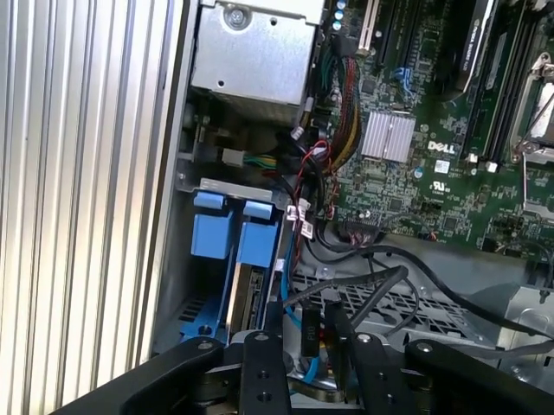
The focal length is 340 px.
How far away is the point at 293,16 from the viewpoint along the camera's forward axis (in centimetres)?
18.4

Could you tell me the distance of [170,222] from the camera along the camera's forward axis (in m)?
0.214

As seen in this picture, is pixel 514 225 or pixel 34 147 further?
pixel 34 147

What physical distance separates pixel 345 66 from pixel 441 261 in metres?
0.227

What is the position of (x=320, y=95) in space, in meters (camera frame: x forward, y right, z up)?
(0.321, 0.042, 0.109)

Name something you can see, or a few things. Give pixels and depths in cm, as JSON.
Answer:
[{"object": "perforated cage", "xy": [389, 303], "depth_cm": 32.5}, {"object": "disk", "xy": [248, 298], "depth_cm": 22.3}, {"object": "black connector", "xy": [311, 340], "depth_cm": 15.0}, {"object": "power-supply box", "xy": [255, 52], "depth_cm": 18.7}, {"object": "motherboard", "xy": [433, 156], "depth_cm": 33.2}]

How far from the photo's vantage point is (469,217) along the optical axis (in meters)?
0.342

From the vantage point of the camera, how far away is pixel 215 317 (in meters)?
0.272

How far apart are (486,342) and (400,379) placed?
0.250m

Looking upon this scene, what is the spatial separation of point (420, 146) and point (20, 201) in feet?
1.394

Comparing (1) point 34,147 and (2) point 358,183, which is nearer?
(2) point 358,183

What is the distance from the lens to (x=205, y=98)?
0.713 ft

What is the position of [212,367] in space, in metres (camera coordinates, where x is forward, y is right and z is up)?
(0.097, -0.018, -0.044)

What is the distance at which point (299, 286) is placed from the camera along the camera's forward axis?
0.327 metres

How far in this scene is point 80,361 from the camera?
1.285ft

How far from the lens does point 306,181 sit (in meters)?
0.296

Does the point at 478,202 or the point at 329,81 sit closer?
the point at 329,81

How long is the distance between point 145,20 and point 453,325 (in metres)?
0.415
